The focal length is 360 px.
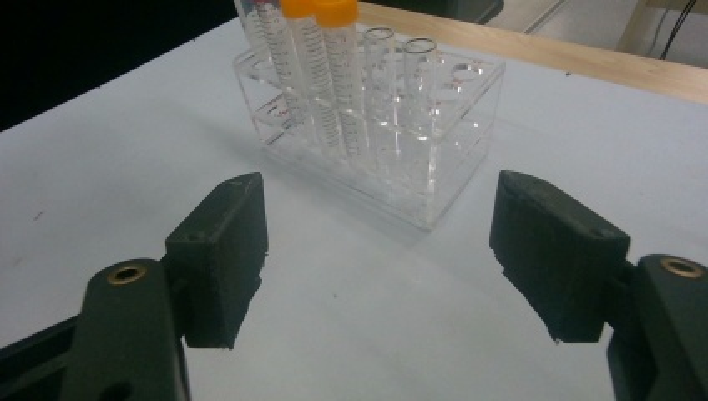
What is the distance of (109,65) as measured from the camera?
0.56 m

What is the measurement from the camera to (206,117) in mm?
332

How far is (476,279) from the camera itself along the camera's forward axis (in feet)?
0.65

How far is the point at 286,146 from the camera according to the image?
0.955ft

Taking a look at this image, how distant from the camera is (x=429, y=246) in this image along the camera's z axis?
0.21m

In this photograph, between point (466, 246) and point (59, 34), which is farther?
point (59, 34)

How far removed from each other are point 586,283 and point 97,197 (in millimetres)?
312

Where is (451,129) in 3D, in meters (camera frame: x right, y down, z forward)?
(0.048, -0.035, 0.180)

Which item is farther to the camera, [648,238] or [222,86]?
[222,86]

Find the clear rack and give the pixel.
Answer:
(393, 157)

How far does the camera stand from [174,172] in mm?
283

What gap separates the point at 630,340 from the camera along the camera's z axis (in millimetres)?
65

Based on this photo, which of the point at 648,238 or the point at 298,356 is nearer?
the point at 298,356

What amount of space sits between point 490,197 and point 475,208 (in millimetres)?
14

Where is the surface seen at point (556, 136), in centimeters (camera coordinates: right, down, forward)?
(15.1, -4.7, 26.8)

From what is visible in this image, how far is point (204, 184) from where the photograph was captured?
0.27 meters

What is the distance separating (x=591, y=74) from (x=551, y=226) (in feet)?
1.17

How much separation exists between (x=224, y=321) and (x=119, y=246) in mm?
208
